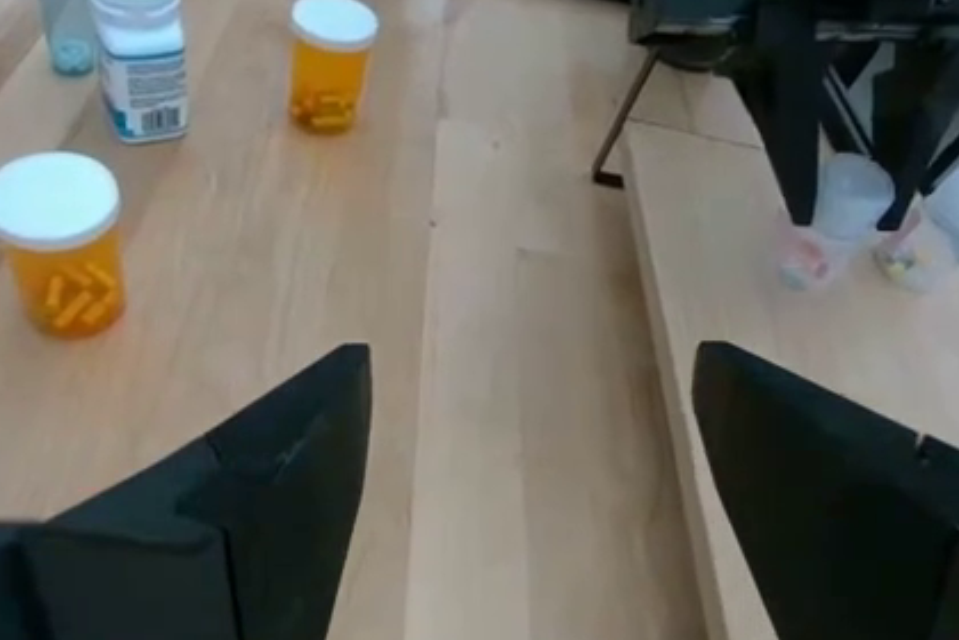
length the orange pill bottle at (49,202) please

That's around 0.074m.

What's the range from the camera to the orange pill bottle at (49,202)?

Roughly 0.266m from the viewpoint.

